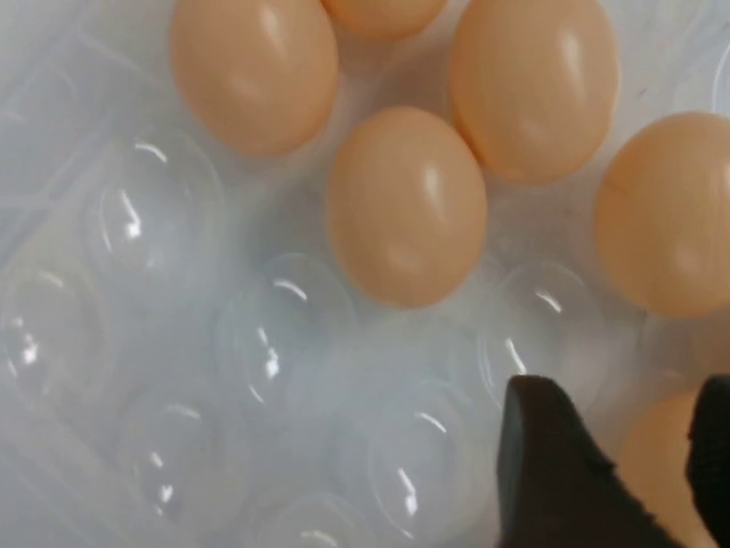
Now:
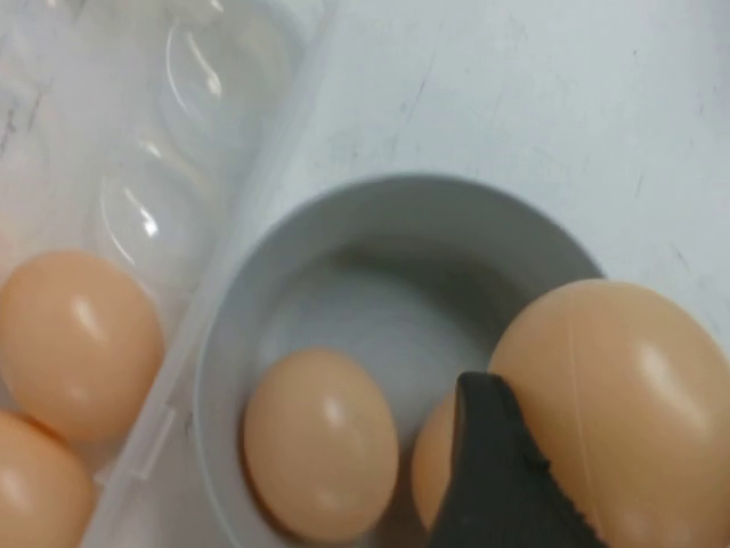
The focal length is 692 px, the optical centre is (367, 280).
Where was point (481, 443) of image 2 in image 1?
on the gripper
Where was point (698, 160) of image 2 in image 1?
out of view
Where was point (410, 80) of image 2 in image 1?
out of view
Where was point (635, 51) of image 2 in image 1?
out of view
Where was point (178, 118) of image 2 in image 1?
out of view
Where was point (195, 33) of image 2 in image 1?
out of view
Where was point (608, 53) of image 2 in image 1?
out of view
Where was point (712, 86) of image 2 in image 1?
out of view
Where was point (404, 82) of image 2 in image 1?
out of view
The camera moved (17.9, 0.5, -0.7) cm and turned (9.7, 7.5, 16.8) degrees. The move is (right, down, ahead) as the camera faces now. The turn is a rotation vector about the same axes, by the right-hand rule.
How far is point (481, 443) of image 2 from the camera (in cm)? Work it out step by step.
Same point in image 1: it moves with the camera, so can't triangulate
Depth by eye ≈ 8.8 cm
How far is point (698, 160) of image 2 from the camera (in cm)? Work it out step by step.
Same point in image 1: out of view, so can't triangulate
Depth by eye ≈ 26.4 cm
